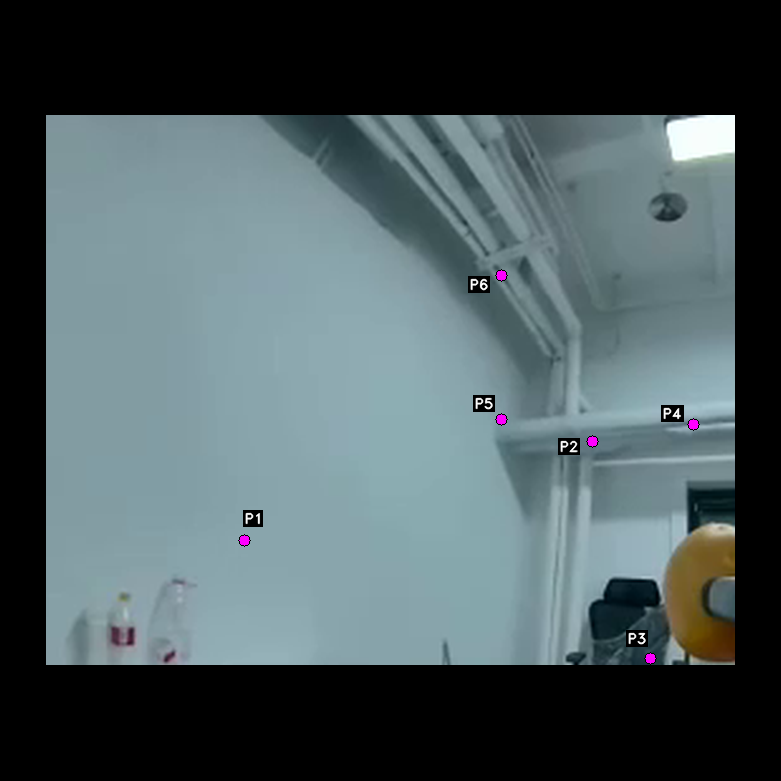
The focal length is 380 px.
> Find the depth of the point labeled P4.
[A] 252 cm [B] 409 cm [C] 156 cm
C
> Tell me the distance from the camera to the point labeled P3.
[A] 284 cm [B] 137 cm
B
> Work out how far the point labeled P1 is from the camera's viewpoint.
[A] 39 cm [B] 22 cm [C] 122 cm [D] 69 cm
C
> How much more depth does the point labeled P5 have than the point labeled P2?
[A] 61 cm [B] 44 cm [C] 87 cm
B
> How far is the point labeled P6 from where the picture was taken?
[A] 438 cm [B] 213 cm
B
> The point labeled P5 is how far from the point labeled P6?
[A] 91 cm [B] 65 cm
A
